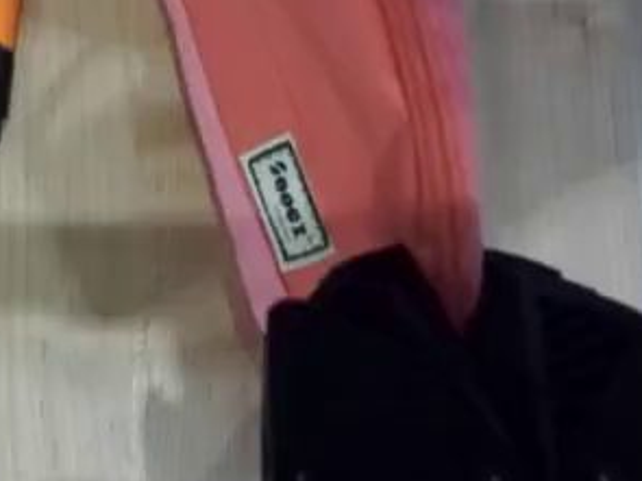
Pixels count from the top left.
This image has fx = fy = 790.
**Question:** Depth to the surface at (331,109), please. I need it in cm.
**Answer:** That's 19.8 cm.

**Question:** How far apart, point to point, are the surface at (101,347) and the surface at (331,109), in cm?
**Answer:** About 11.6 cm apart.

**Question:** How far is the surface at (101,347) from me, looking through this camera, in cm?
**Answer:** I'd say 25.6 cm.

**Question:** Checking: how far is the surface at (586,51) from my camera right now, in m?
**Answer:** 0.301 m from the camera.

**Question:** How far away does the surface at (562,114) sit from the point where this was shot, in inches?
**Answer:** 11.7 in.

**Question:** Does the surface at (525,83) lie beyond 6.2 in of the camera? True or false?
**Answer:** true

